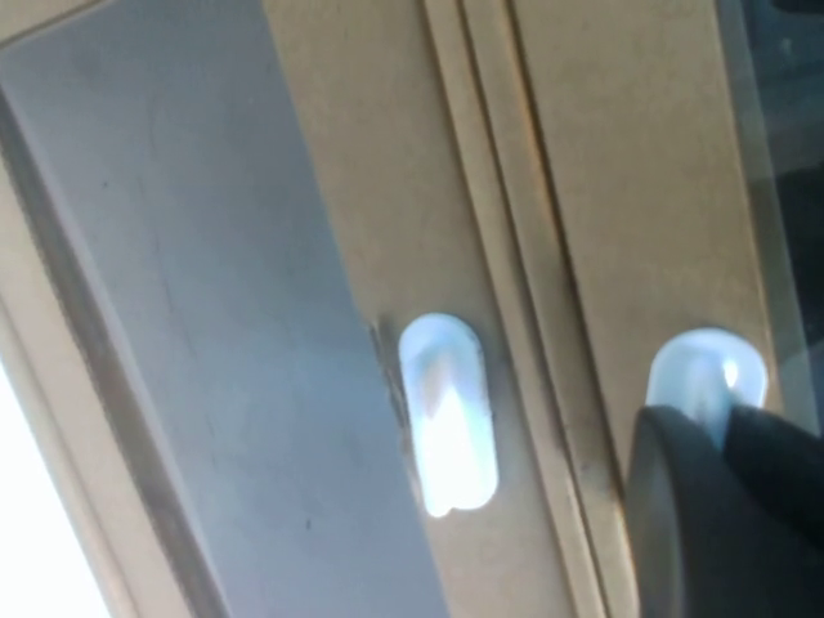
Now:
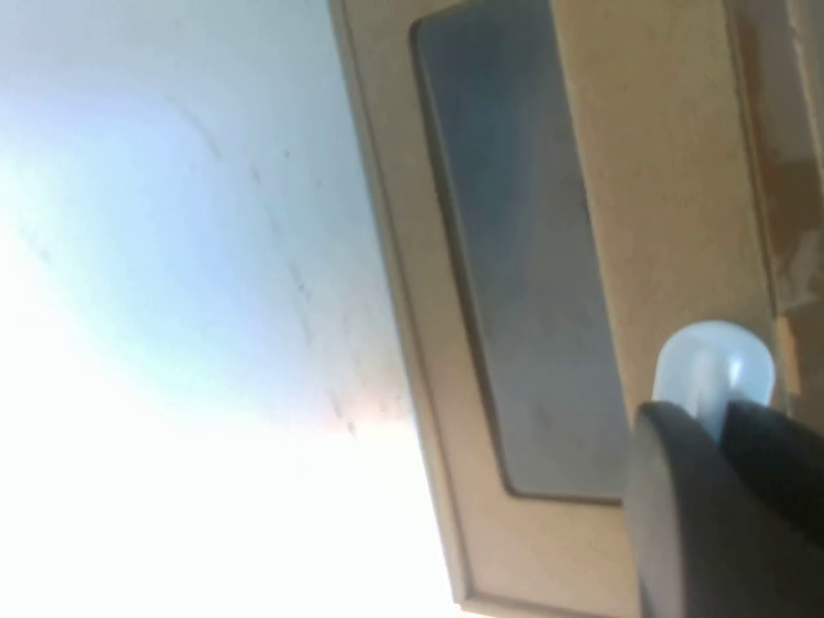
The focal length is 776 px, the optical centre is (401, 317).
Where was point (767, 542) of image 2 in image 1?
on the gripper
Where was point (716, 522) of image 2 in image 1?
on the gripper
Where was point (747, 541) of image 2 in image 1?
on the gripper
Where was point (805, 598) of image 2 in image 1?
on the gripper
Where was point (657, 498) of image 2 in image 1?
on the gripper
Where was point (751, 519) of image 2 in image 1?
on the gripper
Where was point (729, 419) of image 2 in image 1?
on the gripper
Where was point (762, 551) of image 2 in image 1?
on the gripper
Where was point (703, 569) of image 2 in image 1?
on the gripper
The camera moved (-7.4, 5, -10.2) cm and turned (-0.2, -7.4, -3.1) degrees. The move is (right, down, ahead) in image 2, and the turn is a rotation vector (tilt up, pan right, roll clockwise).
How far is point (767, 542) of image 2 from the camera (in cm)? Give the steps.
In image 1: it moves with the camera, so can't triangulate
Depth by eye ~ 7.7 cm
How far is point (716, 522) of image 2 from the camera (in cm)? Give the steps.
In image 1: it moves with the camera, so can't triangulate
Depth by eye ~ 8.1 cm
